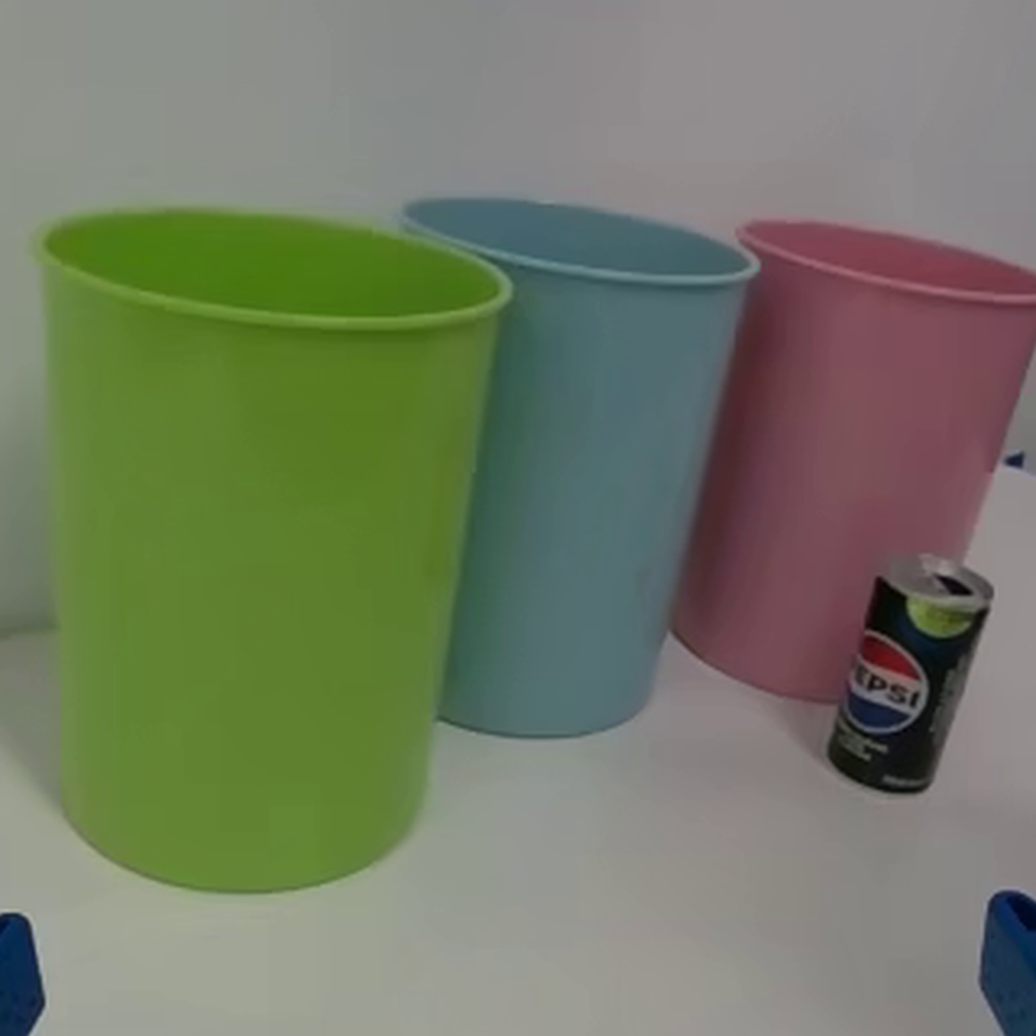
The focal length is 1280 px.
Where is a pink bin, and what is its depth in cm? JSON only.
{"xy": [853, 406], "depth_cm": 58.4}
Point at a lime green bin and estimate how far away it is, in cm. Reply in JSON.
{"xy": [260, 493], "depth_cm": 39.0}
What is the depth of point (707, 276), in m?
0.520
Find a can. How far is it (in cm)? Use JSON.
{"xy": [914, 658], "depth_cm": 53.6}
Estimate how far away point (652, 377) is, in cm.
49.9
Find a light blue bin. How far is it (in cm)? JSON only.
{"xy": [610, 370], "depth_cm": 49.2}
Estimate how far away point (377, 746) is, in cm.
45.3
